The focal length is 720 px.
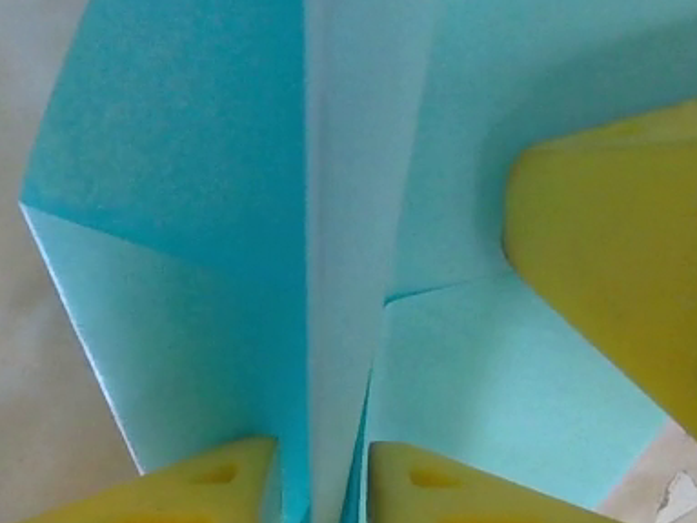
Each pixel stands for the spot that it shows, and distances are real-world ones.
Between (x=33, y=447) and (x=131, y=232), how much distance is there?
0.100 feet

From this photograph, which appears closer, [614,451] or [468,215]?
[468,215]

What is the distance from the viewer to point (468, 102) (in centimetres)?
9.2

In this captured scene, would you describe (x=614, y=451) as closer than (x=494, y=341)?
No

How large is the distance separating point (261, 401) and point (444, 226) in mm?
33

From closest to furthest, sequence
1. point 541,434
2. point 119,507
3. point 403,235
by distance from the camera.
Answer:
point 119,507 < point 403,235 < point 541,434

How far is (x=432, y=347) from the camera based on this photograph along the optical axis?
0.343 ft

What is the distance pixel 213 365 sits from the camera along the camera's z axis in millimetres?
90

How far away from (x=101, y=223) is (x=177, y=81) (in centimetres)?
1.8

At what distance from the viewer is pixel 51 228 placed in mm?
79

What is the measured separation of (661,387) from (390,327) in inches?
1.48

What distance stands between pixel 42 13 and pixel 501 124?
0.057m

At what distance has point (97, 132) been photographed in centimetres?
7.7

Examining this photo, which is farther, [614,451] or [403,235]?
[614,451]

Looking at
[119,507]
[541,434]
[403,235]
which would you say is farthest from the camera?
[541,434]

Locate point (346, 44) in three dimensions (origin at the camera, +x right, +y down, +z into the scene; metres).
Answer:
(0.000, -0.026, 0.084)

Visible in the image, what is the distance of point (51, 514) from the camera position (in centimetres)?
7.1

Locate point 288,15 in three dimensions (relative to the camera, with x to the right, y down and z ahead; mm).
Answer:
(-7, -28, 79)

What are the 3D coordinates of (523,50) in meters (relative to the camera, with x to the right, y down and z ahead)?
(0.022, -0.027, 0.091)

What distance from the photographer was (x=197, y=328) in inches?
3.46

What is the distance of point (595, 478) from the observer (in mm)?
130

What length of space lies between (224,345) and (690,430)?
0.052 m

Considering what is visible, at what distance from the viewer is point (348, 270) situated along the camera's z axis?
3.68 inches
